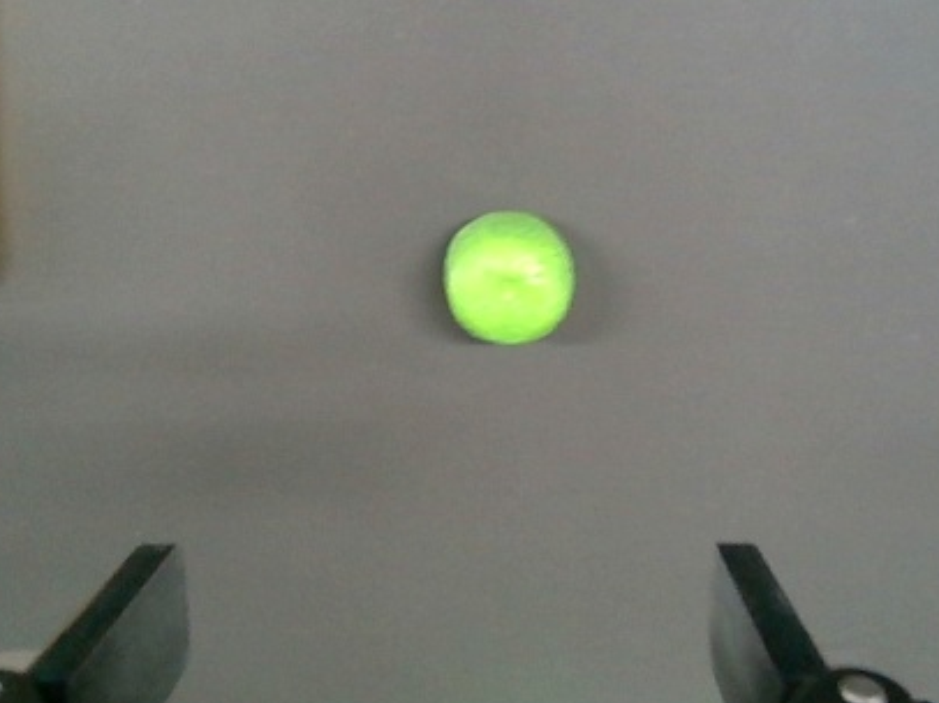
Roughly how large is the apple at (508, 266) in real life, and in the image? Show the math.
Real span ≈ 7.6 cm
Opposite edges: (508, 211), (508, 345)
Span in the image = 345 − 211 = 134 px
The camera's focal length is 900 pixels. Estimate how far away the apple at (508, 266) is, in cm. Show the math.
Depth = focal length × real span ÷ span in the image = 900 × 7.6 ÷ 134 = 51.0 cm
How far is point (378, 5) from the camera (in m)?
0.519
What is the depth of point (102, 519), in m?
0.591
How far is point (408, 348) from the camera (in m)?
0.563
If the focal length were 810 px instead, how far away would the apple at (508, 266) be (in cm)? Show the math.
Depth = focal length × real span ÷ span in the image = 810 × 7.6 ÷ 134 = 45.9 cm
